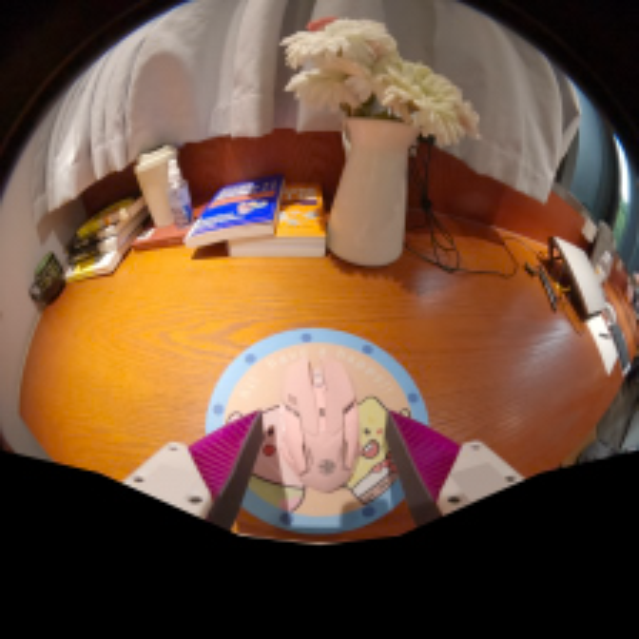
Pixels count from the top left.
> Please verify whether the lens is less than 8.6 centimetres from the spot at (144, 432). Return JSON.
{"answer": false}
> The spot at (278, 492): how much farther than the spot at (218, 506), in cm? Return JSON.
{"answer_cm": 11.0}
> How far away does the spot at (395, 494) sit from the point where this was shot, in cm? Return JSON.
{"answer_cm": 17.4}
> How far apart, point to point, are the spot at (266, 443) and the spot at (218, 506), in cm? Return JSON.
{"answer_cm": 14.6}
> Find the depth of the spot at (266, 443). (Unit: cm) Return JSON.
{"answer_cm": 20.3}
> Is the spot at (449, 306) nearer to the camera than the spot at (303, 514), or the other way round? Return JSON.
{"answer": "spot at (303, 514)"}
> Between the spot at (395, 494) and the spot at (449, 306), how far is it, in cm? Return JSON.
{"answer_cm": 26.0}
